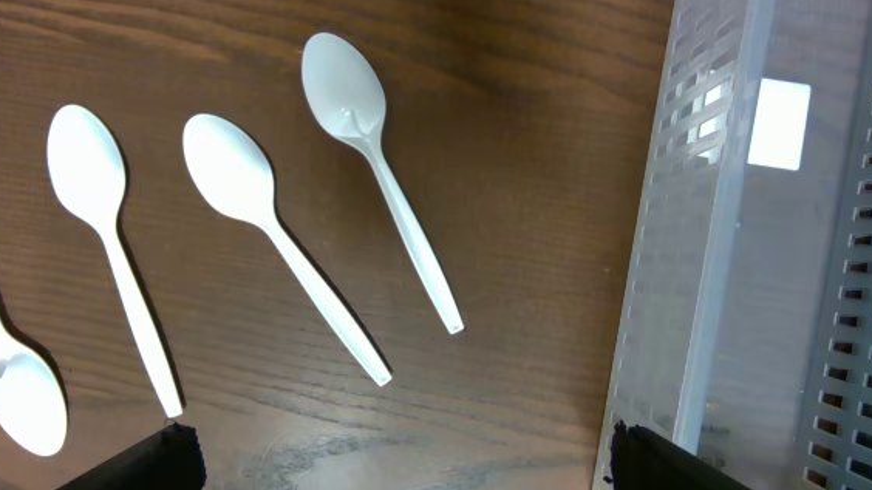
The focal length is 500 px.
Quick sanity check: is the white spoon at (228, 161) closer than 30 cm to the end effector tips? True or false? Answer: true
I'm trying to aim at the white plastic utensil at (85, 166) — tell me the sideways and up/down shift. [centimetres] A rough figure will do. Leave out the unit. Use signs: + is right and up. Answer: (-16, +1)
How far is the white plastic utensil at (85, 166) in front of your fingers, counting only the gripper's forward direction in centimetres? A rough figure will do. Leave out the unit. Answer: 18
